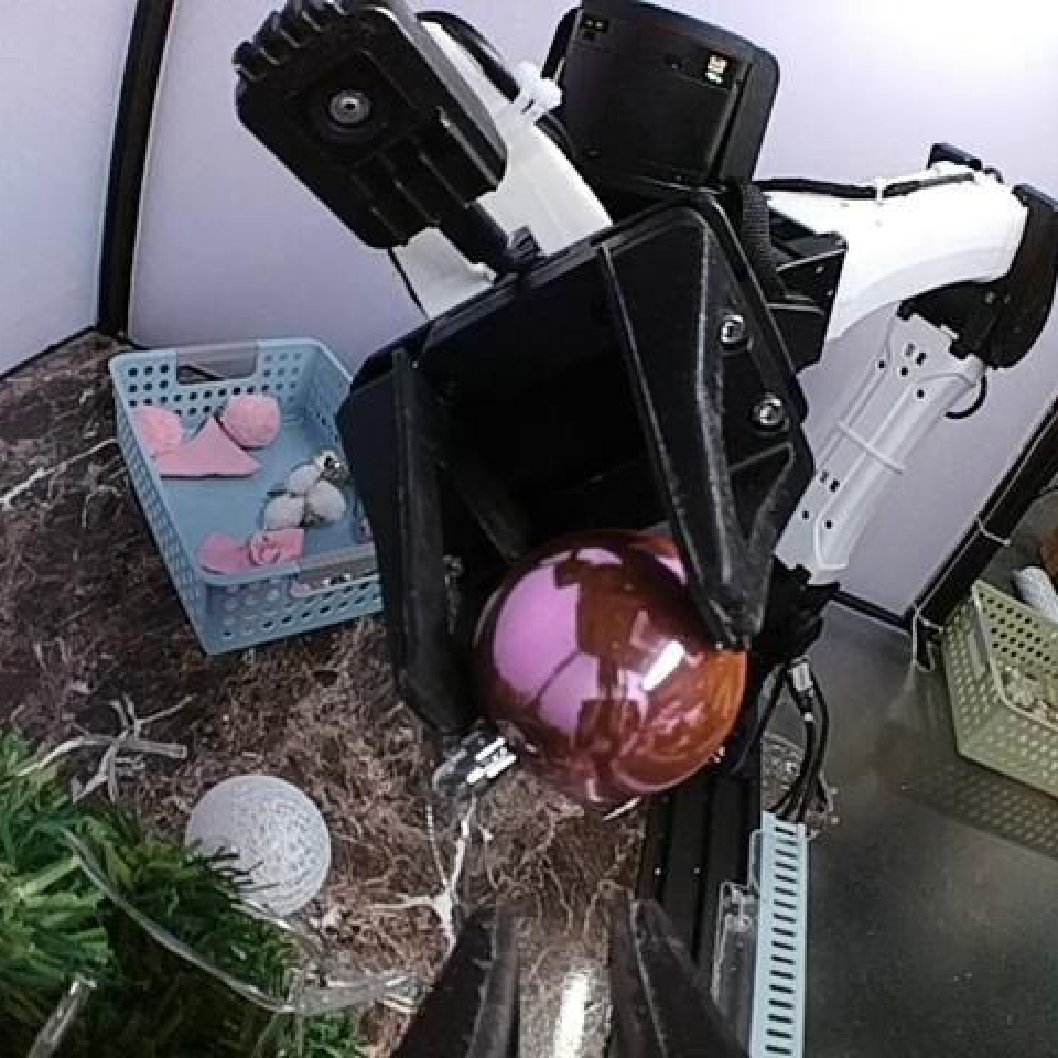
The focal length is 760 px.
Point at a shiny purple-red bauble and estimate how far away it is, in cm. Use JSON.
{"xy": [602, 677], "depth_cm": 11.0}
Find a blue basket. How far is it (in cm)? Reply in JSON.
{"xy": [241, 611], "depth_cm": 45.9}
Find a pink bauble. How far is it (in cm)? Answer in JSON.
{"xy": [250, 419], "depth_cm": 64.2}
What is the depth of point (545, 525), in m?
0.183
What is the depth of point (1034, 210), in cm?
33.8
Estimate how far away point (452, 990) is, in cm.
6.9
